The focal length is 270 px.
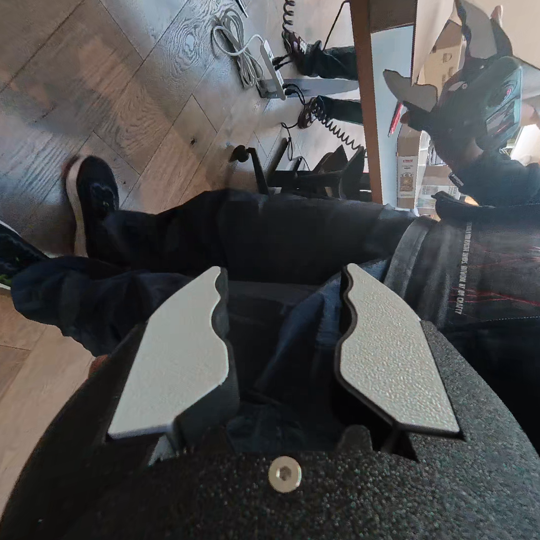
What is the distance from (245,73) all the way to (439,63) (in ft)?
2.531

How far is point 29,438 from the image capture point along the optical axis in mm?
787

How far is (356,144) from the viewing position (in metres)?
2.677

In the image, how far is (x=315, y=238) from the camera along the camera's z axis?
0.421m

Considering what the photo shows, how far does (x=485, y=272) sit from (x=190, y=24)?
1242mm

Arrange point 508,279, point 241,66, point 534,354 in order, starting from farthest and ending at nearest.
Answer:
point 241,66 > point 508,279 > point 534,354

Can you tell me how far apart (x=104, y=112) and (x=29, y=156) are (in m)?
0.238

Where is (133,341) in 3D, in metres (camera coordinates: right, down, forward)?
(-0.041, 0.022, 0.085)

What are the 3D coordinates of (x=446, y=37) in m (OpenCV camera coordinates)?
(0.584, -0.757, 0.916)

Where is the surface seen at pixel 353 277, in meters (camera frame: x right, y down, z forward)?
(0.035, 0.004, 0.112)

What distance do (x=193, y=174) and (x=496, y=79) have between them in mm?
1026

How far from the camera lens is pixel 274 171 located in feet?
5.131

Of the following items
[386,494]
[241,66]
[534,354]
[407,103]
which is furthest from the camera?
[241,66]

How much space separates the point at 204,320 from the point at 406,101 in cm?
43.6

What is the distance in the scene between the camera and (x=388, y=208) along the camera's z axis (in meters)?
0.430

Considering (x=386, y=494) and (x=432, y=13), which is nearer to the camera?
(x=386, y=494)

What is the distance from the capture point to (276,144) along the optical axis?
1.588m

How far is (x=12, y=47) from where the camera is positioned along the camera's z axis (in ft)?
2.195

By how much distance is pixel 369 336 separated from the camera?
0.082 meters

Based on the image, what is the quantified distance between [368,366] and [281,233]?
15.11 inches

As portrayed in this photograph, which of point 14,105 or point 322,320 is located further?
point 14,105

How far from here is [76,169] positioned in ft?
2.562

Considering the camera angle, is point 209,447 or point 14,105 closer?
point 209,447
